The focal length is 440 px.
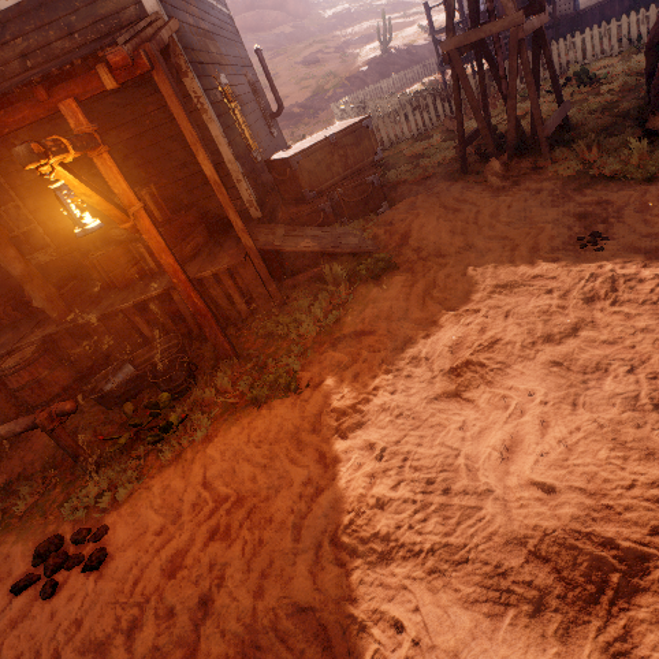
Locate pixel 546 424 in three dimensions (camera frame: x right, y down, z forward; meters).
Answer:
(1.66, 0.72, 3.26)

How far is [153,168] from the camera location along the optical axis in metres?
7.42

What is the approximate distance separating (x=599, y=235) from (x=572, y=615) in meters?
4.22

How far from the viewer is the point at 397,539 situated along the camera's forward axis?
10.0ft

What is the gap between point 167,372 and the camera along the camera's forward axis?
19.7 ft

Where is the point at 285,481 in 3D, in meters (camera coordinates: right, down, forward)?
(-0.37, 1.31, 3.92)

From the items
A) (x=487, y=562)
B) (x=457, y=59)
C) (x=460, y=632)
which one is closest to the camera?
(x=460, y=632)

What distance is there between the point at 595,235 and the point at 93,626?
20.1ft

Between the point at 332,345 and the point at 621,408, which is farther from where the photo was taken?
the point at 332,345

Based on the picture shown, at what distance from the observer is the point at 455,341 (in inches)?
177

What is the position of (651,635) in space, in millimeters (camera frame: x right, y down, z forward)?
(1555, 1466, 2075)

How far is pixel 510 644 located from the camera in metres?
2.31

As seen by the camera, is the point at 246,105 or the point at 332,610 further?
the point at 246,105

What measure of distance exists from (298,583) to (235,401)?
8.04 ft

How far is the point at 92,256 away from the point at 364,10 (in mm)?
53374

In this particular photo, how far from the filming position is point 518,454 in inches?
125

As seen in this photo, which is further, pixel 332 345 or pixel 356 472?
pixel 332 345

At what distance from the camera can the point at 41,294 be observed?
6.58 metres

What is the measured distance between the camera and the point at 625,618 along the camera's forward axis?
218cm

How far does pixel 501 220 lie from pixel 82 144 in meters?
5.30

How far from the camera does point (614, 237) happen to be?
191 inches

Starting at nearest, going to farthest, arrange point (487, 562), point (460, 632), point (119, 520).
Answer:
1. point (460, 632)
2. point (487, 562)
3. point (119, 520)

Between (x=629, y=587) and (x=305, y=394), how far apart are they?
3177 millimetres
